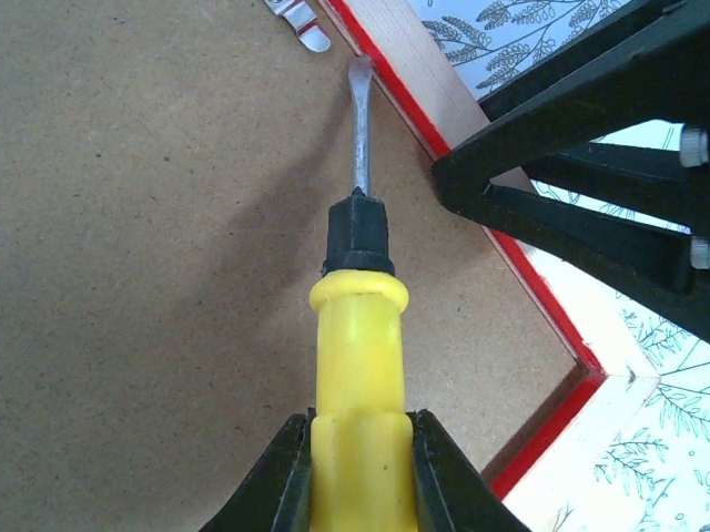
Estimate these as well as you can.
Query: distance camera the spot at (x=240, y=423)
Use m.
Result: Around 0.115 m.
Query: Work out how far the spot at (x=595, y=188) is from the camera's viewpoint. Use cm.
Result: Its depth is about 12.6 cm.
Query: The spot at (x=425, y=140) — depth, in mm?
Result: Somewhere near 132 mm.
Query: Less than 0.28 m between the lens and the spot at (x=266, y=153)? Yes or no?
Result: yes
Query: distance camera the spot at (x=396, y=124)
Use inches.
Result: Roughly 5.2 in from the viewpoint.
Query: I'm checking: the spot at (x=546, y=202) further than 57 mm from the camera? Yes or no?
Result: yes
